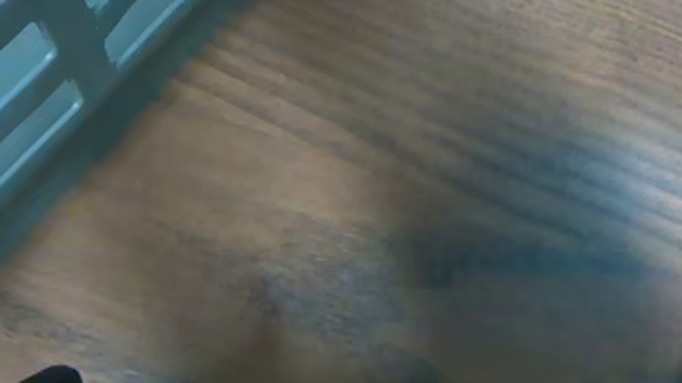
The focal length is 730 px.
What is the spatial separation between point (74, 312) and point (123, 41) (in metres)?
0.07

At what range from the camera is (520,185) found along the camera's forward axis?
7.60 inches

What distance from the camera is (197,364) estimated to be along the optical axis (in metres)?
0.18

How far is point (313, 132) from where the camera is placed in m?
0.20

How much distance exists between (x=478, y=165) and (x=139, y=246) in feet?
0.29

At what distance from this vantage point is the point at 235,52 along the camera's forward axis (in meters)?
0.20

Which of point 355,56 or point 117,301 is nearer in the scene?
point 117,301

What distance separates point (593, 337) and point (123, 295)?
4.57 inches

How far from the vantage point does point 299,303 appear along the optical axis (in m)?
0.18

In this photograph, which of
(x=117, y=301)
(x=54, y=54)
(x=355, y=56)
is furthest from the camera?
(x=355, y=56)

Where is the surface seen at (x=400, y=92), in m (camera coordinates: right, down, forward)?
(0.017, -0.028, 0.201)

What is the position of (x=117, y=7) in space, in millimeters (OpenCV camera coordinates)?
(-49, -41, 165)

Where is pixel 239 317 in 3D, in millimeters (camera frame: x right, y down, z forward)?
(-24, 30, 180)

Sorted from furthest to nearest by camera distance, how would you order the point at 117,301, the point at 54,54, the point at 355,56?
the point at 355,56, the point at 117,301, the point at 54,54

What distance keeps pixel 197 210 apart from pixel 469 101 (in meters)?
0.08

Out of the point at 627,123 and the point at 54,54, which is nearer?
the point at 54,54

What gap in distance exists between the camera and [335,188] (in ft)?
0.63

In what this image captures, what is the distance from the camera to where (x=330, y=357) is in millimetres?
177

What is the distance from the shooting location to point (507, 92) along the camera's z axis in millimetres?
203

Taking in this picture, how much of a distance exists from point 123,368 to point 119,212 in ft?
0.12

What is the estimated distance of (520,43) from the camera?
0.684ft

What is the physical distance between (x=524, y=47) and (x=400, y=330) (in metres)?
0.09

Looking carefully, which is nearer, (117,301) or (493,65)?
(117,301)
